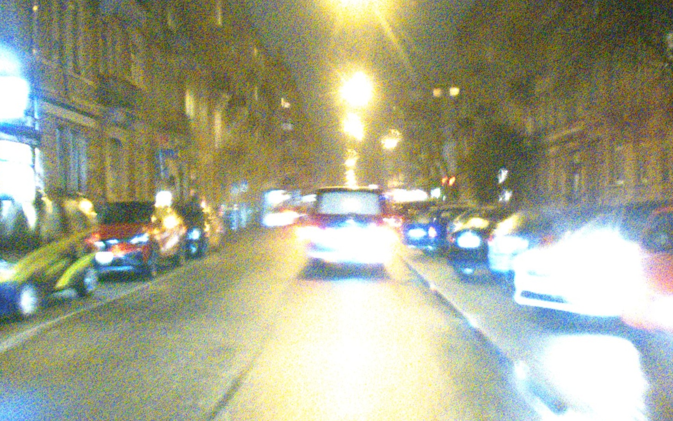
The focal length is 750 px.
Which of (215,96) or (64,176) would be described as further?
(215,96)

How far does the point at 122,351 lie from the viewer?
8010 millimetres

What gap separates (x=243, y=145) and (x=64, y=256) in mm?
42039

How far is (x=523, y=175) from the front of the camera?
147ft

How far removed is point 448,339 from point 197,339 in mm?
2924

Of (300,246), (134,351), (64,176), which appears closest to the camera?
(134,351)

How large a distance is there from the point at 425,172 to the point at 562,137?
33019mm

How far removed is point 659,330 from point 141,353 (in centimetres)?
525

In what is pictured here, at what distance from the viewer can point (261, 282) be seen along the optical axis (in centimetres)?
1532

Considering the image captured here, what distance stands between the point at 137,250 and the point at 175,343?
22.6 feet

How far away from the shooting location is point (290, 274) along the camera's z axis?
16883 mm

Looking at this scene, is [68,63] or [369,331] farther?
[68,63]

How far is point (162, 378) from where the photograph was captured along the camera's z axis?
6921 mm

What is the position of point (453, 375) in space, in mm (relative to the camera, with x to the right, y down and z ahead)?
(1082, 1441, 6823)

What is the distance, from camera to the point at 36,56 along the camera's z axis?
1944cm

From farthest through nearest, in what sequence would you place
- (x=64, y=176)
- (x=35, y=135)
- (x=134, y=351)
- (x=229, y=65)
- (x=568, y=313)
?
(x=229, y=65) → (x=64, y=176) → (x=35, y=135) → (x=568, y=313) → (x=134, y=351)

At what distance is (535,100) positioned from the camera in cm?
4658

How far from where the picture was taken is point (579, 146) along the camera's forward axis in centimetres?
3697

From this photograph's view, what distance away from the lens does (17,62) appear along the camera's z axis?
60.6ft

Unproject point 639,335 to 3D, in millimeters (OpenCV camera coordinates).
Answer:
(3029, 1187, 7325)

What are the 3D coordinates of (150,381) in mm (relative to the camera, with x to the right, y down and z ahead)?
(-1691, 1488, 6898)

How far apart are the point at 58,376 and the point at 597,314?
20.4 feet

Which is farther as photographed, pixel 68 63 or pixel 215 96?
pixel 215 96
